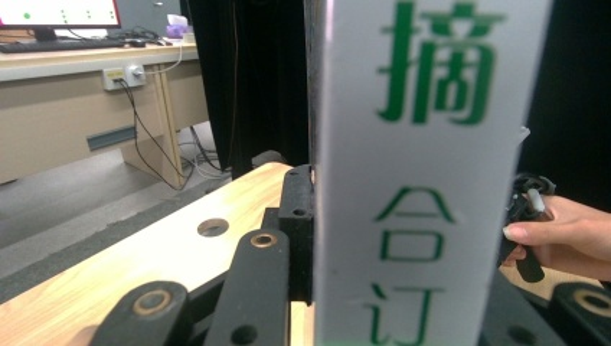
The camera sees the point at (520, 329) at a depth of 5 cm.
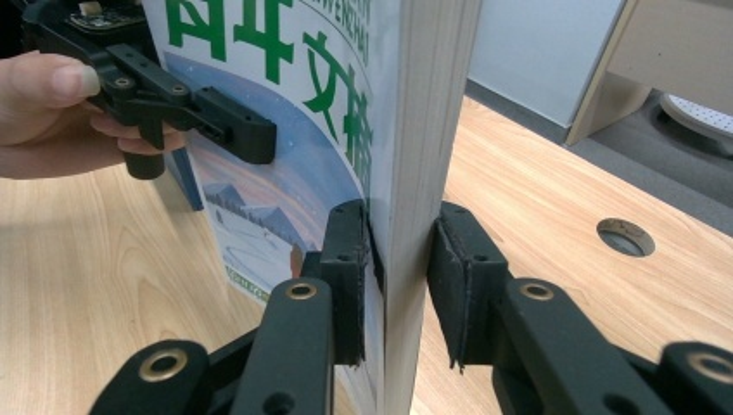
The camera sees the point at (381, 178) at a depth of 9 cm.
